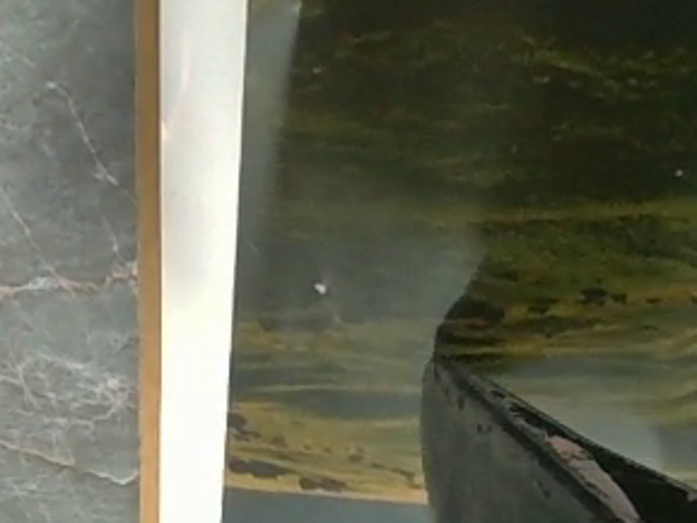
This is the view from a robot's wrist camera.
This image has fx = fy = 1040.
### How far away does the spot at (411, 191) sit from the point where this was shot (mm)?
146

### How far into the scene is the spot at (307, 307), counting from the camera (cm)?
16.1

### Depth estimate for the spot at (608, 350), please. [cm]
14.9

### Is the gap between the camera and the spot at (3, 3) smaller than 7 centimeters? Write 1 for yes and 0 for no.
0

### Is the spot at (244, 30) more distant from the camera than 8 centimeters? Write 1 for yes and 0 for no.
1

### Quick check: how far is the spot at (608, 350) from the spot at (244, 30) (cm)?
6.5

